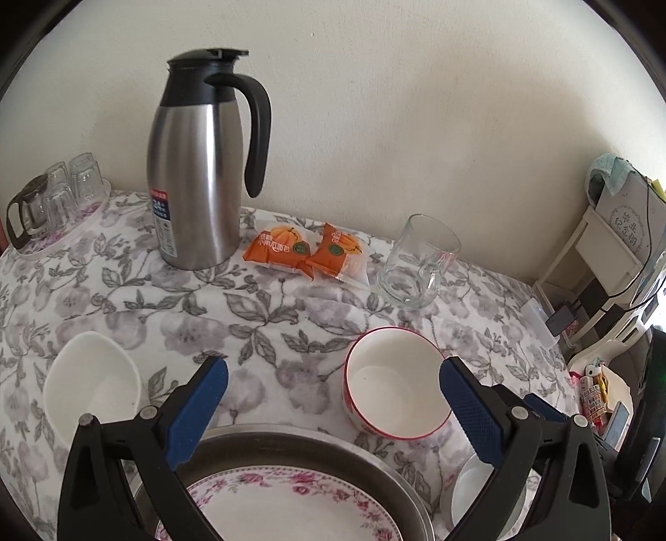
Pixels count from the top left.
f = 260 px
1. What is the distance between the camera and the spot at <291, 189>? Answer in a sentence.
The distance from the camera to the spot at <291, 189> is 0.439 m.
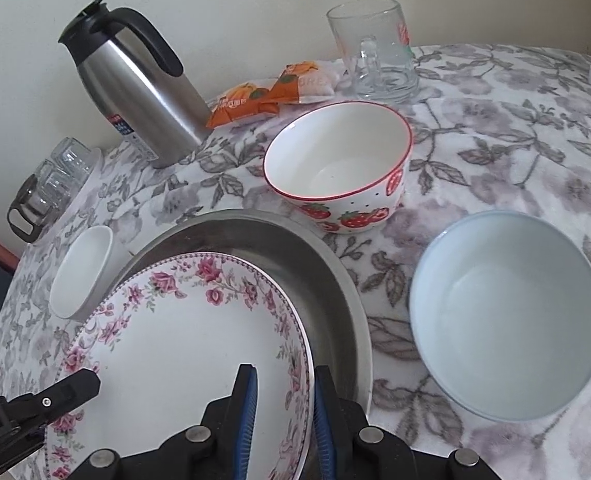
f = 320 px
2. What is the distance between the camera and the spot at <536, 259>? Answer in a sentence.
The distance from the camera to the spot at <536, 259> is 0.149 m.
